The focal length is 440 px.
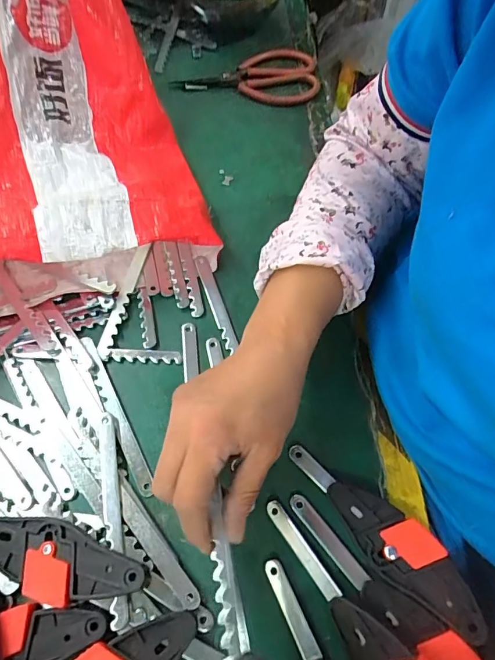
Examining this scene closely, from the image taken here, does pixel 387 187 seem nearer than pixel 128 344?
Yes

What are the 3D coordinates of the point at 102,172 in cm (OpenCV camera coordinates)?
(-13.9, -15.1, 42.2)

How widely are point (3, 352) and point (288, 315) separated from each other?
261 mm

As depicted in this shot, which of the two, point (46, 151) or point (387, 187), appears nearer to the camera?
point (387, 187)

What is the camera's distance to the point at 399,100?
308 mm

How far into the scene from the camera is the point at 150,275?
16.93 inches

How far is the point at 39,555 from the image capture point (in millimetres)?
302

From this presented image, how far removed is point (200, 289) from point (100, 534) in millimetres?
225

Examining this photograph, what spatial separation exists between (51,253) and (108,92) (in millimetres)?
202

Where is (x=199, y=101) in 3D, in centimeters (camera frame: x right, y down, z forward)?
(-5.9, -27.9, 54.0)

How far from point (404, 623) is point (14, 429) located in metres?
0.321

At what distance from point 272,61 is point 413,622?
599mm

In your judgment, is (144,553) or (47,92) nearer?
(144,553)

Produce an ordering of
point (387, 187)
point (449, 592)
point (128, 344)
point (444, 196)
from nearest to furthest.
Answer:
1. point (444, 196)
2. point (449, 592)
3. point (387, 187)
4. point (128, 344)

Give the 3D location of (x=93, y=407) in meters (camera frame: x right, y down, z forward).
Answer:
(-0.128, 0.064, 0.367)

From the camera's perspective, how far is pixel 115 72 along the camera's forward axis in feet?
1.437

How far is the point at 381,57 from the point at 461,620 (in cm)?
111.0

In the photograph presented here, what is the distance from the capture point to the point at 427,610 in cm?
29.5

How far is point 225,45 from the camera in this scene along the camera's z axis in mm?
579

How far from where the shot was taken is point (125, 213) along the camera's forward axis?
0.390 metres

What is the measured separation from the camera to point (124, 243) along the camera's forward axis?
0.386 m

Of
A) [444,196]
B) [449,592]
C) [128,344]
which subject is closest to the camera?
[444,196]

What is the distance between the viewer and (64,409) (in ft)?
1.215
